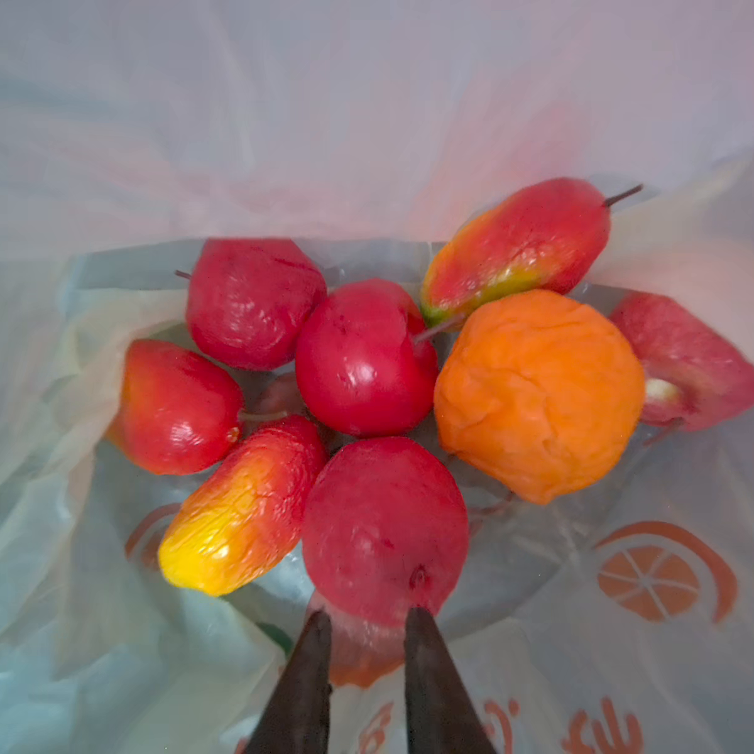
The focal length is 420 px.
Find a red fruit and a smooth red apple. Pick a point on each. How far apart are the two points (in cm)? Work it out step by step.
Red fruit: at (367, 375), depth ≈ 15.6 cm
Smooth red apple: at (703, 383), depth ≈ 15.2 cm
Gap in the image plane ≈ 12.1 cm
Depth gap = 15.6 - 15.2 = 0.4 cm
Distance = √(gap in the image plane² + depth gap²) = √(12.1² + 0.4²) = 12.1 cm
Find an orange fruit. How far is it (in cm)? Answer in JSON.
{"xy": [540, 394], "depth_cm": 13.1}
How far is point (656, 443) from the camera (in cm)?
18.1
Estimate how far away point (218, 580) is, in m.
0.153
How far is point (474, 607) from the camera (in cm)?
16.8
